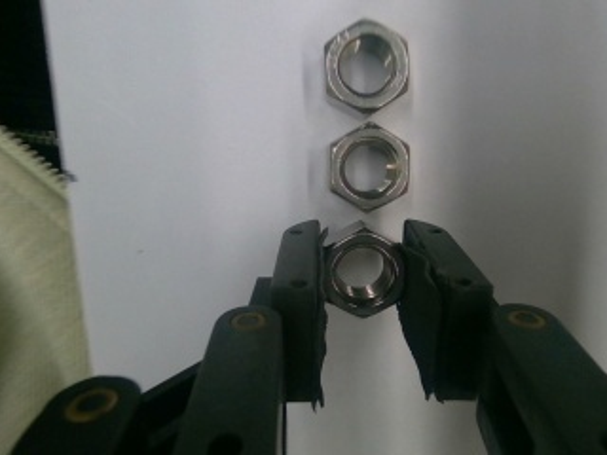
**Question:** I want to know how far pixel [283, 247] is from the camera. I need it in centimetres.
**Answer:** 9cm.

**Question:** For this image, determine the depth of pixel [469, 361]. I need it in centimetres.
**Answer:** 7cm.

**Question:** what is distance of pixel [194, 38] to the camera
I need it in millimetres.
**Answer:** 113mm.

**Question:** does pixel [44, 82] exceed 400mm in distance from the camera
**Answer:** No.

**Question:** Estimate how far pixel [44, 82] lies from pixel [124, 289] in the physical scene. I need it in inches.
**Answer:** 3in.

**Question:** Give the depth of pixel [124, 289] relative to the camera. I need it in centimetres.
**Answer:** 13cm.

